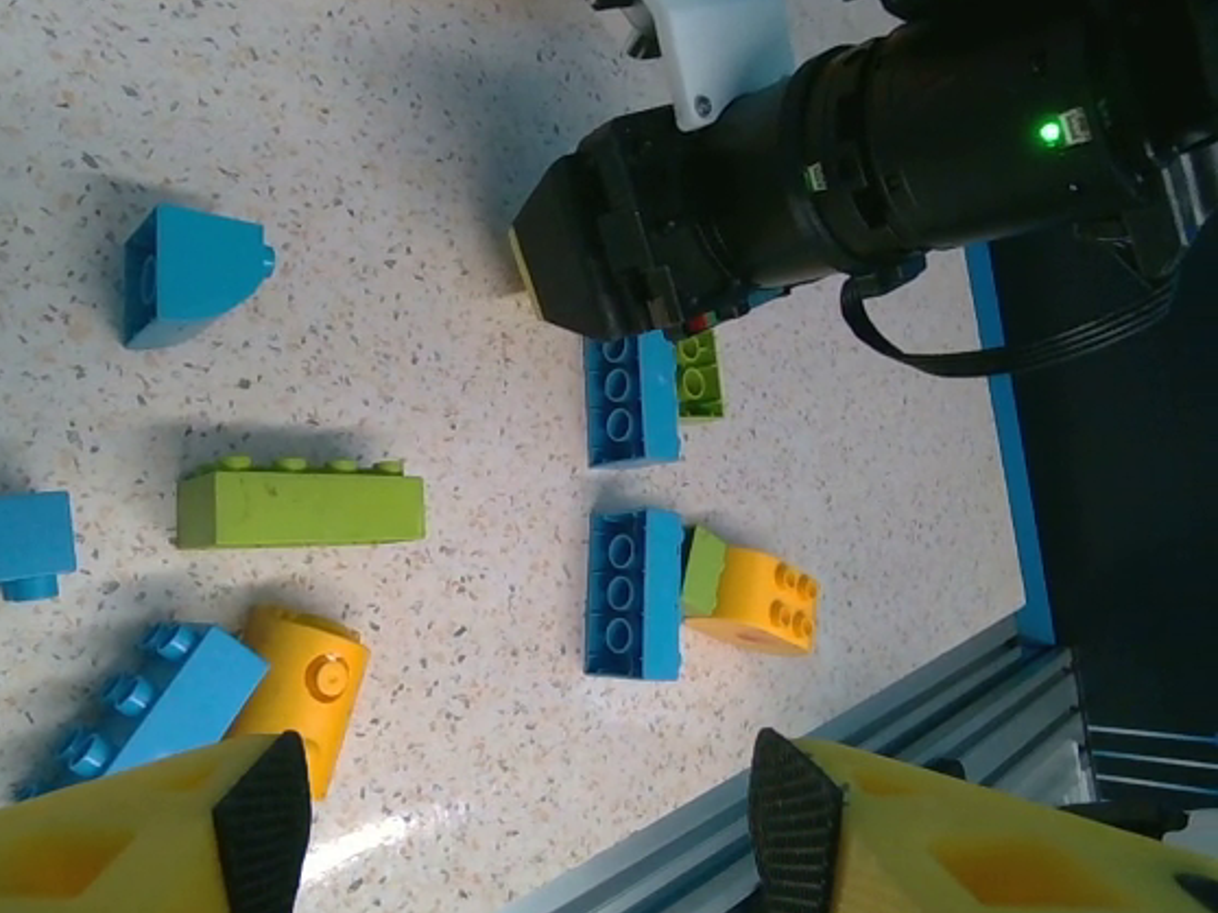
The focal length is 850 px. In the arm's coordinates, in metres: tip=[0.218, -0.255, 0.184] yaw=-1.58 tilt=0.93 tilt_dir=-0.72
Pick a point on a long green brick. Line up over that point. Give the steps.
Long green brick: pixel (304, 505)
Spot straight below the gripper: (134, 693)
Gap right in the image ≈ 0.039 m
Gap up in the image ≈ 0.048 m
Image right, in the arm's axes = (cos(yaw), sin(yaw)) = (cos(-1.58), sin(-1.58)) = (-0.009, -1.000)
Image up, in the arm's axes = (-sin(yaw), cos(yaw)) = (1.000, -0.009)
Move = gap right * image right + gap up * image up = 0.039 * (-0.009, -1.000) + 0.048 * (1.000, -0.009) = (0.048, -0.039) m
Target = tip + move = (0.218, -0.255) + (0.048, -0.039) = (0.266, -0.294) m
Distance to move = sqrt(0.048^2 + (-0.039)^2) = 0.062 m
Lined up already (within 0.02 m)? 0.062 >= 0.02, so no
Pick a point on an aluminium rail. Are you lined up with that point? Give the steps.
Aluminium rail: pixel (697, 883)
Spot straight below the gripper: (134, 693)
Gap right in the image ≈ 0.244 m
Gap up in the image ≈ -0.092 m
Image right, in the arm's axes = (cos(yaw), sin(yaw)) = (cos(-1.58), sin(-1.58)) = (-0.009, -1.000)
Image up, in the arm's axes = (-sin(yaw), cos(yaw)) = (1.000, -0.009)
Move = gap right * image right + gap up * image up = 0.244 * (-0.009, -1.000) + (-0.092) * (1.000, -0.009) = (-0.094, -0.243) m
Target = tip + move = (0.218, -0.255) + (-0.094, -0.243) = (0.124, -0.498) m
Distance to move = sqrt((-0.094)^2 + (-0.243)^2) = 0.261 m
Lined up (within 0.02 m)? 0.261 >= 0.02, so no
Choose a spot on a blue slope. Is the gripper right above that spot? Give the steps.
Blue slope: pixel (182, 274)
Spot straight below the gripper: (134, 693)
Gap right in the image ≈ 0.001 m
Gap up in the image ≈ 0.105 m
Image right, in the arm's axes = (cos(yaw), sin(yaw)) = (cos(-1.58), sin(-1.58)) = (-0.009, -1.000)
Image up, in the arm's axes = (-sin(yaw), cos(yaw)) = (1.000, -0.009)
Move = gap right * image right + gap up * image up = 0.001 * (-0.009, -1.000) + 0.105 * (1.000, -0.009) = (0.105, -0.002) m
Target = tip + move = (0.218, -0.255) + (0.105, -0.002) = (0.323, -0.257) m
Distance to move = sqrt(0.105^2 + (-0.002)^2) = 0.105 m
Lined up (within 0.02 m)? 0.105 >= 0.02, so no
